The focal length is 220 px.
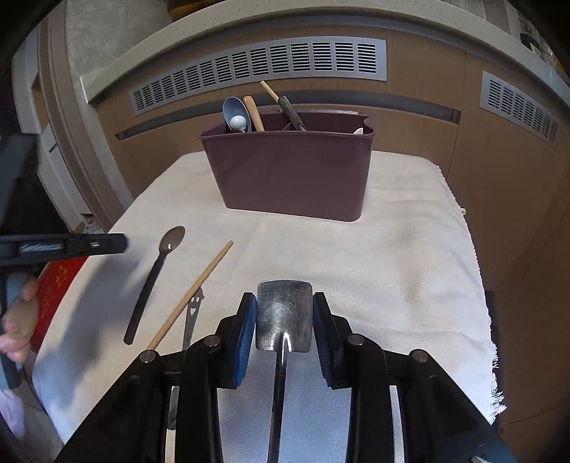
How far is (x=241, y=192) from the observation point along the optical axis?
0.840ft

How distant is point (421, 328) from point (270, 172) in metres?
0.21

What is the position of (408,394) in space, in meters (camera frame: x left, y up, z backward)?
(-0.044, -0.054, -0.055)

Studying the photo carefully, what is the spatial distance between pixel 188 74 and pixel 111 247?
39.4cm

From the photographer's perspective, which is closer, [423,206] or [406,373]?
[406,373]

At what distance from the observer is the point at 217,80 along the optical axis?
33.1 cm

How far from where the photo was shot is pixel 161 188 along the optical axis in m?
0.36

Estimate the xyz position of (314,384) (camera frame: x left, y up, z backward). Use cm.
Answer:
(-2.1, -10.1, -13.1)

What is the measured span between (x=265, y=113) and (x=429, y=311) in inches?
11.03

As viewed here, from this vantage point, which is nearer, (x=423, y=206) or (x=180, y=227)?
(x=423, y=206)

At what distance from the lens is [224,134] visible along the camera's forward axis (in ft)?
0.65

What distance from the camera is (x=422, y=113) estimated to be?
0.942 ft

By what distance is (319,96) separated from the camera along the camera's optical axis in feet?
1.07

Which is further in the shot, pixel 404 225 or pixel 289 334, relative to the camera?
pixel 404 225

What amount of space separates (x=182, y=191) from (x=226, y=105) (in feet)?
0.54

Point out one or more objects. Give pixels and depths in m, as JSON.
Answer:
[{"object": "maroon utensil holder", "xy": [292, 171], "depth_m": 0.213}, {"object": "smiley cut-out", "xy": [191, 317], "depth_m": 0.178}, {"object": "flat metal spatula-like utensil", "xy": [284, 313], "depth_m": 0.112}, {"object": "spoon", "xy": [157, 271], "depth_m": 0.221}]

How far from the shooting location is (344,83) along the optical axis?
292 mm

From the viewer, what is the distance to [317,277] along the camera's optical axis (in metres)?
0.20
